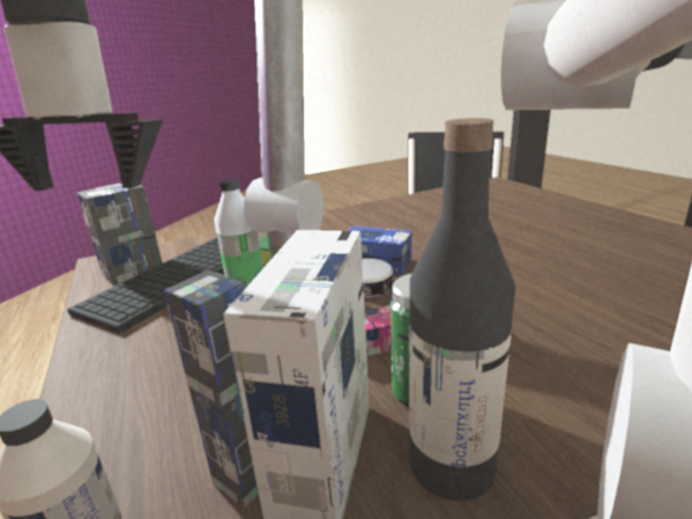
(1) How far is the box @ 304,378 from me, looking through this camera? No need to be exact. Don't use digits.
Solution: two hundred eighty-two millimetres
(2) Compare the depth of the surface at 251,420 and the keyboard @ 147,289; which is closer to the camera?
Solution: the surface at 251,420
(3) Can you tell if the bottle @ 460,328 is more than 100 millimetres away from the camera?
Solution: yes
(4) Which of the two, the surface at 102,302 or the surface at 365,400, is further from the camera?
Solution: the surface at 102,302
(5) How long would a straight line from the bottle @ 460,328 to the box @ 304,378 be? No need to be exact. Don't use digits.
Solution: one hundred eleven millimetres
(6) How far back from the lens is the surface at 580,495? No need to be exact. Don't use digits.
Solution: three hundred seventy millimetres
